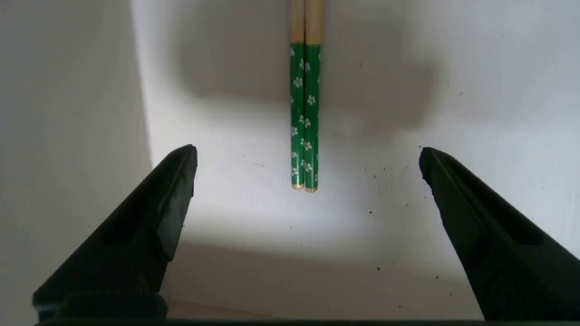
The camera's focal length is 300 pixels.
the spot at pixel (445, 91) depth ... 153 mm
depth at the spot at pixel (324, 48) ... 153 mm
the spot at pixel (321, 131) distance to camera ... 169 mm
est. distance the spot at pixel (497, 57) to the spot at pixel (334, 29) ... 79 mm
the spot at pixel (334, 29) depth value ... 149 mm
